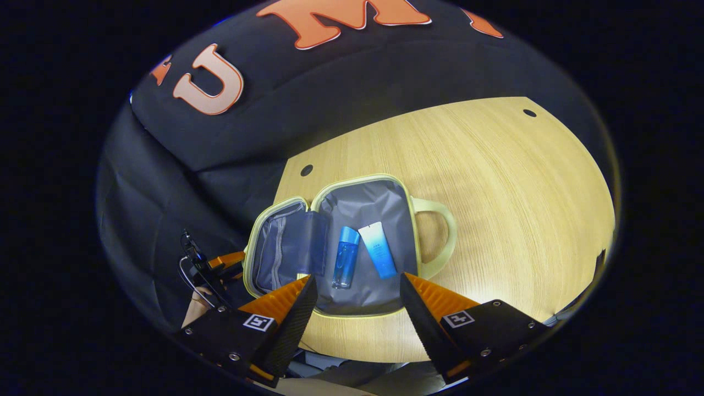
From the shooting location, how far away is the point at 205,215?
616 mm

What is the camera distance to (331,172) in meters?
0.54

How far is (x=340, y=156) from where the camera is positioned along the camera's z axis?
1.824ft

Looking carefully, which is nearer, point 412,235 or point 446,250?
point 446,250

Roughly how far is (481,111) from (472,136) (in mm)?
164

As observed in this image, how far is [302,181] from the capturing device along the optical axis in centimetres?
58.1

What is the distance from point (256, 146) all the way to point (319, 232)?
0.41 m

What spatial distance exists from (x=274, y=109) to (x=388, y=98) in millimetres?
341

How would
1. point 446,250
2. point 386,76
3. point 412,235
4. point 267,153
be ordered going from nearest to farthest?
point 446,250 → point 412,235 → point 386,76 → point 267,153

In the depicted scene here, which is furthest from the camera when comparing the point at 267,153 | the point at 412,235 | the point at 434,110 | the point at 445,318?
the point at 267,153

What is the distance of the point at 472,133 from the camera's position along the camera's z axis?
1.224ft

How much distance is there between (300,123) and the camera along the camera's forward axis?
49.2 centimetres

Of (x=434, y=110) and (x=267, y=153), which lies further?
(x=267, y=153)

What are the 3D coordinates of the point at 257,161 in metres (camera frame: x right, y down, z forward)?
(-0.352, -0.171, 0.568)

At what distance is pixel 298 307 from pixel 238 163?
627mm

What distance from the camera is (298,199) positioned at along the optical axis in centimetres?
44.7

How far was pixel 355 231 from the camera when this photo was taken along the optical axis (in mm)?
361

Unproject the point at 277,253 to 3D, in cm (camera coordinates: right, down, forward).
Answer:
(-19.6, 15.0, 41.3)

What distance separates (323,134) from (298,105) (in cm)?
15.4

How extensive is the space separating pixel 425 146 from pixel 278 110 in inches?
17.41

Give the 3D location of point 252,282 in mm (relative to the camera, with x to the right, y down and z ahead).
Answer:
(-258, 234, 354)

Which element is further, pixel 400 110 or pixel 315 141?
pixel 315 141

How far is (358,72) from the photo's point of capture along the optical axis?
0.34 metres
